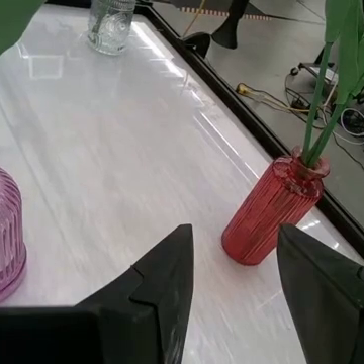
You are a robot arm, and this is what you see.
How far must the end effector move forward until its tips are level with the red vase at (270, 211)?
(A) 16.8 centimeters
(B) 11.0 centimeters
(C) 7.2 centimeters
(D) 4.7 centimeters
A

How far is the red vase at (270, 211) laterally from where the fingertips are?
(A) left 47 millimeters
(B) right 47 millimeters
B

